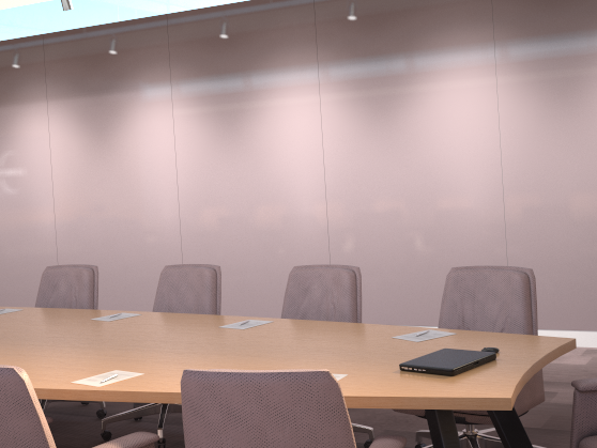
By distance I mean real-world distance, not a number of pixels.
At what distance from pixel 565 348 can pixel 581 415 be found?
27 centimetres

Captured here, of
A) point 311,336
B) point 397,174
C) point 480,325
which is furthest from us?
point 397,174

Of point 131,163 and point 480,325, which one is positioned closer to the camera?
point 480,325

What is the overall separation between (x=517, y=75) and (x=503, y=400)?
482 cm

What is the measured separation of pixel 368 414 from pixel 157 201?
157 inches

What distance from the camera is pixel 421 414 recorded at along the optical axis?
178 inches

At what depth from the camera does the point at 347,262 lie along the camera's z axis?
823 centimetres

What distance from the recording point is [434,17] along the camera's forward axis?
25.2 ft

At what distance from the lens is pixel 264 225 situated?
28.2 feet

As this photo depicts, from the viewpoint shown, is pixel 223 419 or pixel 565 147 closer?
pixel 223 419

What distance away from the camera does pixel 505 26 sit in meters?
7.43

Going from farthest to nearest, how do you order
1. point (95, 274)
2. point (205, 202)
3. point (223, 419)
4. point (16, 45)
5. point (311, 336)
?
point (16, 45) > point (205, 202) > point (95, 274) > point (311, 336) > point (223, 419)

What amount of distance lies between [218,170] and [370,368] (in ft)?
17.6

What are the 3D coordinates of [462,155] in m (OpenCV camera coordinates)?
(1.32, -0.55, 7.68)

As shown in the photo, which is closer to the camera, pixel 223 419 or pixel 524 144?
pixel 223 419

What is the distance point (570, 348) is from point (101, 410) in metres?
3.25

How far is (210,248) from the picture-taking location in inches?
349

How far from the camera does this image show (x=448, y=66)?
7667 millimetres

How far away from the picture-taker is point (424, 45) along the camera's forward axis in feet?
25.4

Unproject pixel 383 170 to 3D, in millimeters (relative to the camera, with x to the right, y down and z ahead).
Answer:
(715, -452, 8002)

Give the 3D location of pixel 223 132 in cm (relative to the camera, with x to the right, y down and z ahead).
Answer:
(-70, -85, 870)

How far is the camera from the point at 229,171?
8705 mm

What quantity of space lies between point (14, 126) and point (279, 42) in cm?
327
